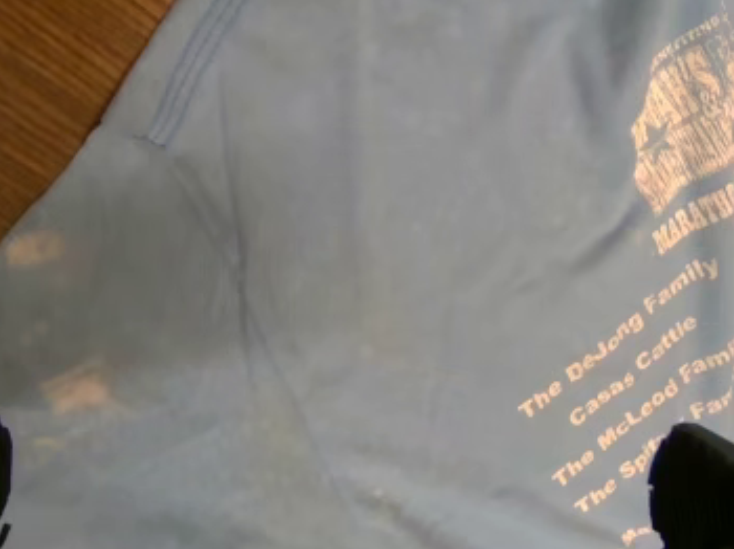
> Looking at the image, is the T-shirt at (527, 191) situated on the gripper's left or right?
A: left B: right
B
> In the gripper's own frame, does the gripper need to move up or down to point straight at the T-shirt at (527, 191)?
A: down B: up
A
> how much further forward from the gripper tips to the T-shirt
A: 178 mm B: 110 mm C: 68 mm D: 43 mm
A
